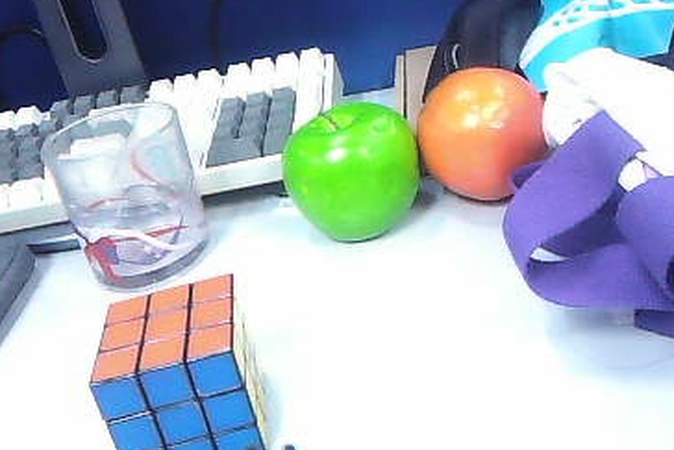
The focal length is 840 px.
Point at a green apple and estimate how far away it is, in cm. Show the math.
Location: (350, 169)
Opposite edges: (301, 210), (414, 129)
Span in pixels = √((414 − 301)² + (210 − 129)²) = 139 px
Physical span ≈ 8.0 cm
Distance from the camera = focal length × physical span / span in pixels = 840 × 8.0 / 139 = 48.3 cm
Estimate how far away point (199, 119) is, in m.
0.606
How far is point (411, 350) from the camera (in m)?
0.397
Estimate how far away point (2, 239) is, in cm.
56.7
